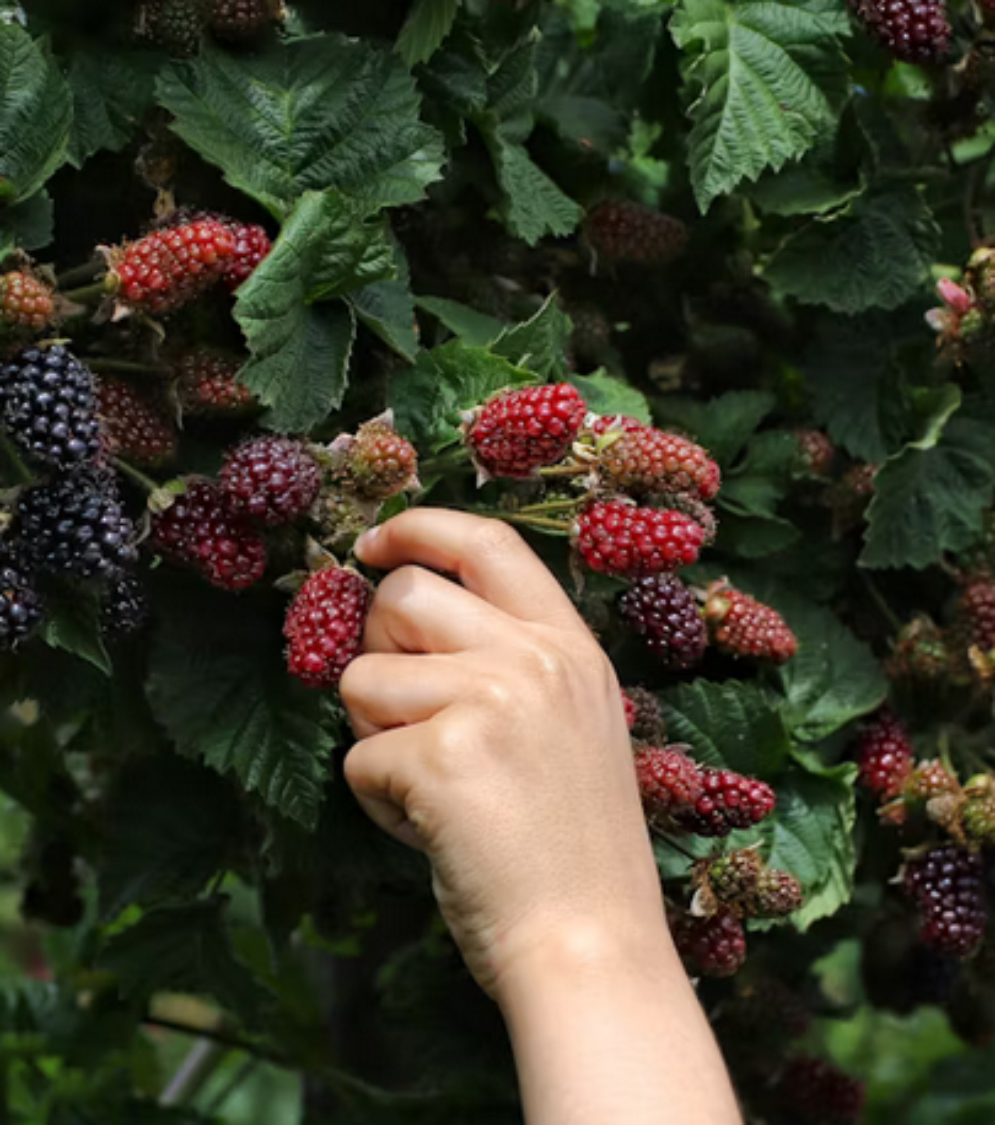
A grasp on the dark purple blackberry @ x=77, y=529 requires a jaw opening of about 0.025 m.
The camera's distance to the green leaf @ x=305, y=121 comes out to 0.602 m.
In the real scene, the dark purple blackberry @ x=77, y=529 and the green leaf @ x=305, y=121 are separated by 0.136 m, point to point.
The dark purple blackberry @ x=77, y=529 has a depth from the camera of 0.532 m.
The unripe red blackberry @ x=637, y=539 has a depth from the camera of 0.542 m.
